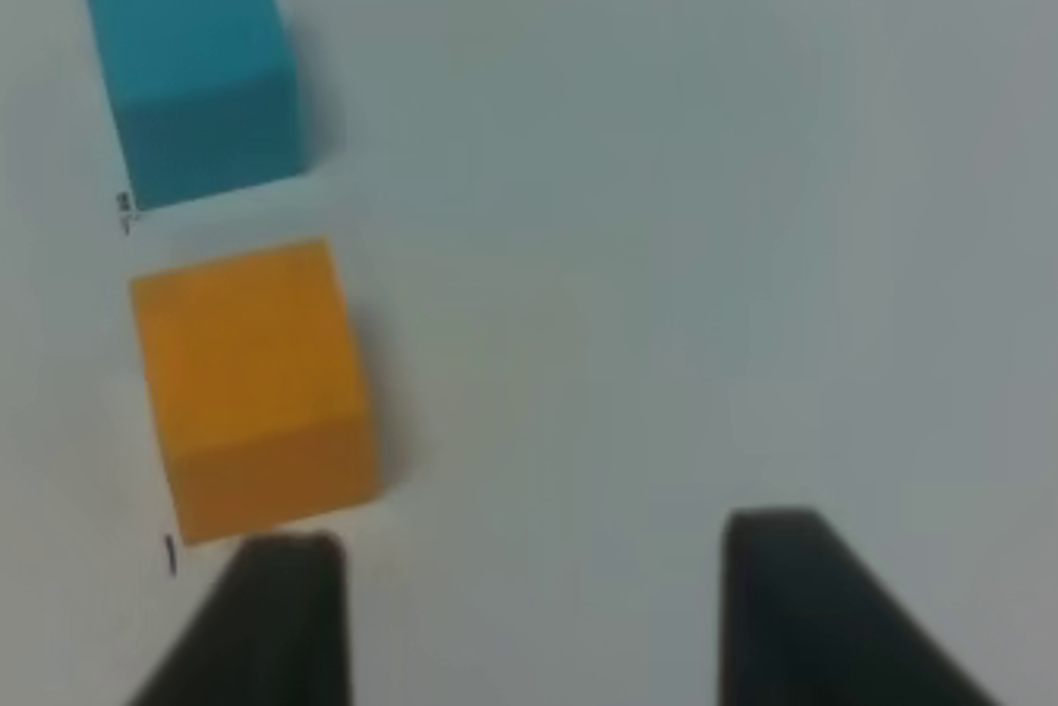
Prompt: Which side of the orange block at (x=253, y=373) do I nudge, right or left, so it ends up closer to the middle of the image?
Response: left

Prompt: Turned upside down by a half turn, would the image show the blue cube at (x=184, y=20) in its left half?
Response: no

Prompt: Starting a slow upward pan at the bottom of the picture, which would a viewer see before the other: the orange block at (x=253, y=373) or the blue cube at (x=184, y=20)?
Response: the orange block

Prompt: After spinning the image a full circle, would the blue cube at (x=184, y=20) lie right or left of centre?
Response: left

